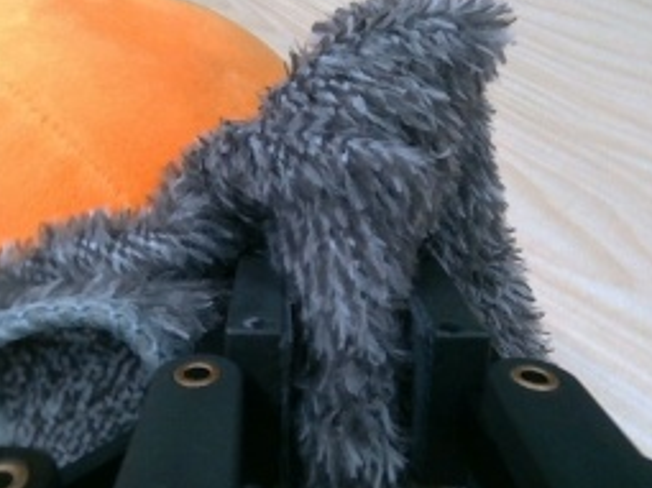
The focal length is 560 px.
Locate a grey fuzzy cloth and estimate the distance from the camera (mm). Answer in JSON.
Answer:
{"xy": [377, 195], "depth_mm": 81}

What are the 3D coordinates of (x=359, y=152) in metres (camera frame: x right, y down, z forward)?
(0.005, -0.013, 0.080)

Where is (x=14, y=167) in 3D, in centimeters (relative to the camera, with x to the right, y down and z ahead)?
(-6.0, -1.5, 10.2)

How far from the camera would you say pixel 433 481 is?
0.251ft

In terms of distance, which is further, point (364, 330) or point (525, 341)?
point (525, 341)

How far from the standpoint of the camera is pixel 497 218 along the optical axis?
0.326ft

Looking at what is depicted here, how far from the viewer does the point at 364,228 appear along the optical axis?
0.266 feet

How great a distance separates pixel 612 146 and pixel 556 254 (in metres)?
0.065

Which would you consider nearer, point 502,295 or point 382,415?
point 382,415

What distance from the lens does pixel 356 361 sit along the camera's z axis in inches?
3.03

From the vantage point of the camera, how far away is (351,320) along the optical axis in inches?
3.06

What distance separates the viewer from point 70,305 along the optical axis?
0.081 metres

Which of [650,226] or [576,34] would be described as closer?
[650,226]

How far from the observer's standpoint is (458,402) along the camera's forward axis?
0.242ft

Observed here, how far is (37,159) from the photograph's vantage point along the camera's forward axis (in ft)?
0.336

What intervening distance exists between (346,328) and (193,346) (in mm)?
24

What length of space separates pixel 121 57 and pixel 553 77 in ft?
0.707

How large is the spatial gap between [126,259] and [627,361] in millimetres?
161

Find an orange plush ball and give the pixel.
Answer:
(16,103)
